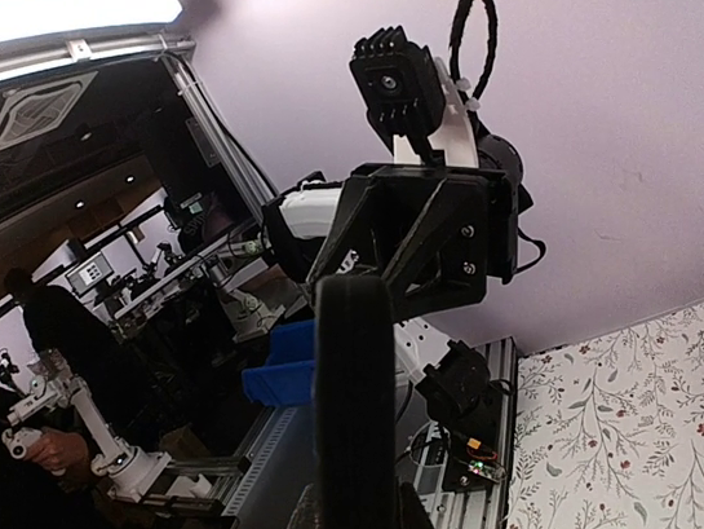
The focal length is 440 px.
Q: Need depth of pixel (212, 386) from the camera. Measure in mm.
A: Roughly 3459 millimeters from the viewpoint.
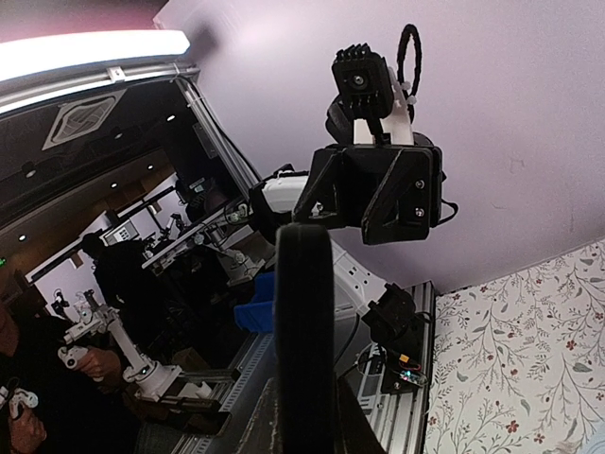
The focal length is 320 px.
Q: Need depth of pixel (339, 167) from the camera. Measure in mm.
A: Roughly 247 millimeters from the viewpoint.
